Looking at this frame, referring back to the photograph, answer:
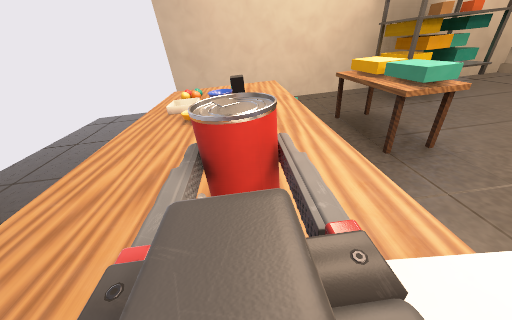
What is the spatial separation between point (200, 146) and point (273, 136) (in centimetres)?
5.0

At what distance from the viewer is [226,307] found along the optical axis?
0.028m

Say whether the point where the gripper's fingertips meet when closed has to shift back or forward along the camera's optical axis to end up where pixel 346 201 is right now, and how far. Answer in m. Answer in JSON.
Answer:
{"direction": "forward", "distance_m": 0.293}

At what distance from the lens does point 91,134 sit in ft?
11.158

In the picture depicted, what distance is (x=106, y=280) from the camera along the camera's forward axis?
2.23 inches

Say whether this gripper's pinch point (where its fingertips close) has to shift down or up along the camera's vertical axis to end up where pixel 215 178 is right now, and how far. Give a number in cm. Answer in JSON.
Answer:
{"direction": "down", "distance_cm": 2.4}

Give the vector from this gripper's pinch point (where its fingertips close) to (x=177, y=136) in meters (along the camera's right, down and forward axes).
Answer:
(-0.346, -0.097, 0.747)

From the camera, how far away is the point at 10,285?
35.9cm

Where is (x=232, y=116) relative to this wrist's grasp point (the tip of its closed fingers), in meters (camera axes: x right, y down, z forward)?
(0.000, -0.014, -0.055)

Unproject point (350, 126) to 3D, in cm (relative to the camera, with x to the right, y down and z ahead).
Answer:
(126.4, -44.8, 267.0)

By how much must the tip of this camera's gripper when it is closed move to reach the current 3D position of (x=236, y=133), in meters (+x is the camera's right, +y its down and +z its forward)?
(0.002, -0.005, -0.049)

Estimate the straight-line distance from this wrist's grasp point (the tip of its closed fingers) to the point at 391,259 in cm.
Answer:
34.4

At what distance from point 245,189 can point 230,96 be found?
0.258ft

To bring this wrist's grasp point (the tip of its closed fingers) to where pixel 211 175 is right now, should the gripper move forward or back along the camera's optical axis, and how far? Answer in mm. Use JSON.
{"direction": "back", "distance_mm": 26}

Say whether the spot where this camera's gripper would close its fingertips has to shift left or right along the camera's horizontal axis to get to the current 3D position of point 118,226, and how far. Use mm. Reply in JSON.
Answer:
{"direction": "left", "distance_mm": 303}

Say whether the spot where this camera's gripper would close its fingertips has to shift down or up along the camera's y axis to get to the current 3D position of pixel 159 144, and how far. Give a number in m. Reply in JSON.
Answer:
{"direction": "up", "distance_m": 0.055}

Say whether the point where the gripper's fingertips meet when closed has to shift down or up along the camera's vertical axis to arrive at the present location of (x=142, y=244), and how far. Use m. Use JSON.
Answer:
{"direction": "down", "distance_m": 0.044}

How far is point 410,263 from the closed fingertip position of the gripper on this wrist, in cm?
35.3

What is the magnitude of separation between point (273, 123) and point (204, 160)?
5.4 cm

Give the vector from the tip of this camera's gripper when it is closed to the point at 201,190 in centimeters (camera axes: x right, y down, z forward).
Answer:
(-13.6, 9.5, 38.0)
